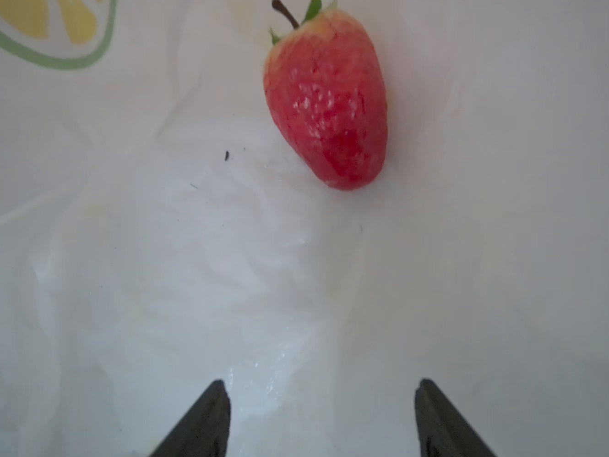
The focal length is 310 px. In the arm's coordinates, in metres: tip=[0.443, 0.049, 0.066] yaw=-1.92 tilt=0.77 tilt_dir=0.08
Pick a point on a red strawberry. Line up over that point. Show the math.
Red strawberry: at (328, 96)
Where the gripper would land: (360, 362)
Error right in the picture ≈ 0.001 m
Error up in the picture ≈ 0.103 m
Picture right, in the arm's axes = (cos(yaw), sin(yaw)) = (cos(-1.92), sin(-1.92)) = (-0.342, -0.940)
Picture up, in the arm's axes = (-sin(yaw), cos(yaw)) = (0.940, -0.342)
Move = error right × picture right + error up × picture up = 0.001 × (-0.342, -0.940) + 0.103 × (0.940, -0.342) = (0.096, -0.036) m
New position = tip + move = (0.443, 0.049) + (0.096, -0.036) = (0.539, 0.013) m
Distance to move = √(0.096² + (-0.036)²) = 0.103 m
Lined up already (within 0.02 m)? 0.103 ≥ 0.02, so no
